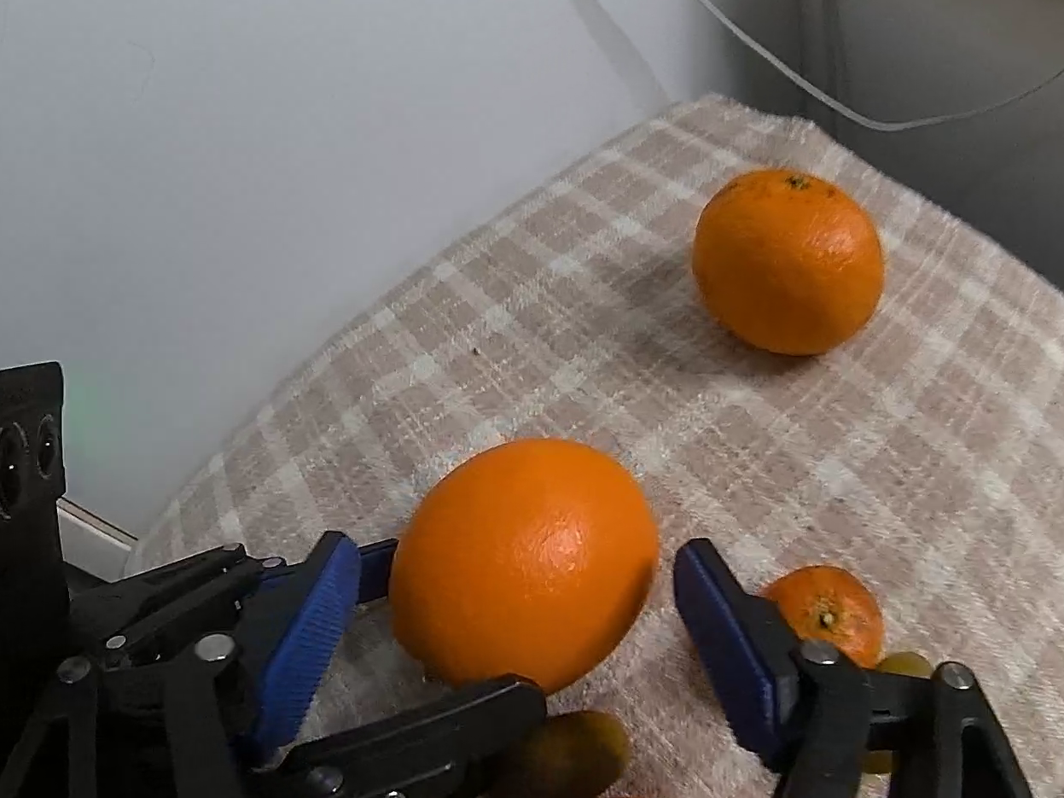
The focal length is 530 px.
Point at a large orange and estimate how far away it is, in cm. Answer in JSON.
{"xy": [528, 559], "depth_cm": 10.9}
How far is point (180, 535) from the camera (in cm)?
22.5
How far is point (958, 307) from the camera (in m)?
0.154
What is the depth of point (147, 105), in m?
0.150
